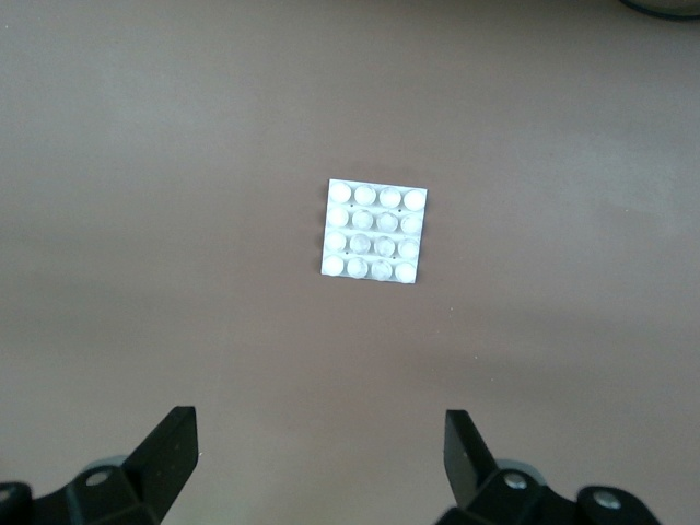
The distance from the camera to pixel x=91, y=432 comes out to 61 cm.
The estimated depth of pixel x=448, y=317 from the camera is 58 cm.
distance from pixel x=23, y=382 to pixel x=669, y=318 is roughly 91 cm
